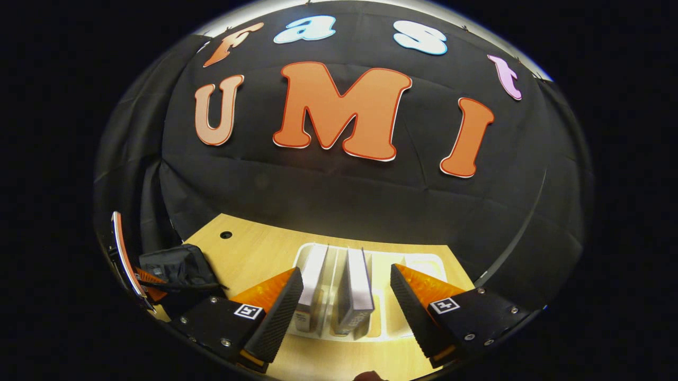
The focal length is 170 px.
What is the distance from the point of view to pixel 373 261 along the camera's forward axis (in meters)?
0.380

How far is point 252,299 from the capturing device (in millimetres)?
84

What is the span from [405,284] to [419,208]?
20.27 inches

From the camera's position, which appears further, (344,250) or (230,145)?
(230,145)

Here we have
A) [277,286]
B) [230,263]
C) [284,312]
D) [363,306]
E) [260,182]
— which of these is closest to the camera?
[284,312]

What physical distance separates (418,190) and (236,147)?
2.130ft

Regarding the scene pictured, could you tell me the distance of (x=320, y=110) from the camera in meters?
0.415

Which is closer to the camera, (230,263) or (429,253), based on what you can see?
(230,263)

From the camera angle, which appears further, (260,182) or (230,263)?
(260,182)

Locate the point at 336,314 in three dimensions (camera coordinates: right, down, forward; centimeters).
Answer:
(-0.9, 34.9, 34.1)

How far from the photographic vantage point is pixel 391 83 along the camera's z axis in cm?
34.6

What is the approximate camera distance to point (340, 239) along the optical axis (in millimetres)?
684

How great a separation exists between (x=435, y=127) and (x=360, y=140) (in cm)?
22.5

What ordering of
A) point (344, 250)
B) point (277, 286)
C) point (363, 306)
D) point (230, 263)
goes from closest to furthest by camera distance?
point (277, 286) < point (363, 306) < point (344, 250) < point (230, 263)

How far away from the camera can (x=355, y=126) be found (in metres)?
0.430

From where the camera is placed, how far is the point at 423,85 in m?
0.335

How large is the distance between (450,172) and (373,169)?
260 millimetres

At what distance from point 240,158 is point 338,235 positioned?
51.4cm

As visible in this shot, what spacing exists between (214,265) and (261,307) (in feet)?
1.799

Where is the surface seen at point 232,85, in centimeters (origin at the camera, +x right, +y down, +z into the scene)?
(-36.6, -42.5, 37.4)

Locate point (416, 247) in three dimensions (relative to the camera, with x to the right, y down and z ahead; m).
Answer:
(0.335, 0.259, 0.663)

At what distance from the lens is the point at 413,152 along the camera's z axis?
17.76 inches

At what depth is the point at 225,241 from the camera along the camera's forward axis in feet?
1.806
